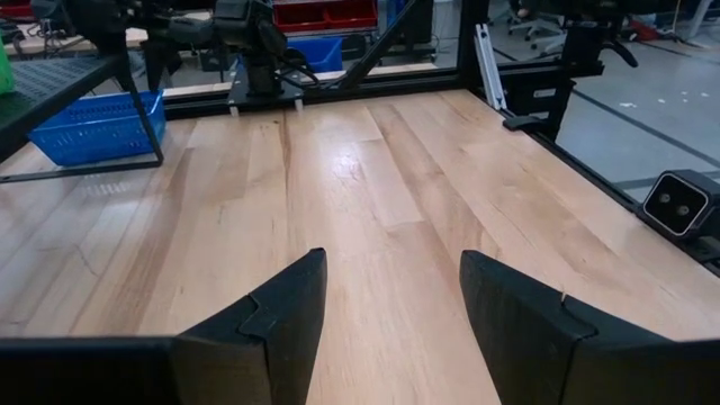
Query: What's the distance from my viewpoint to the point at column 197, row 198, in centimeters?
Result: It's 41.0 centimeters away.
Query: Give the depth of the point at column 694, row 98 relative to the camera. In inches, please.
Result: Close to 108.9 inches.
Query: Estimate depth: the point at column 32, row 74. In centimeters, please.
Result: Its depth is about 34.5 centimeters.
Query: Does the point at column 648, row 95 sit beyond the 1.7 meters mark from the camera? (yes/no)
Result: Yes.
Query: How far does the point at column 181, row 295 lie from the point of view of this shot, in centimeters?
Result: The point at column 181, row 295 sits about 29.6 centimeters away.
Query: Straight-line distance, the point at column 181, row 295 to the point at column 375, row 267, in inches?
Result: I get 6.3 inches.
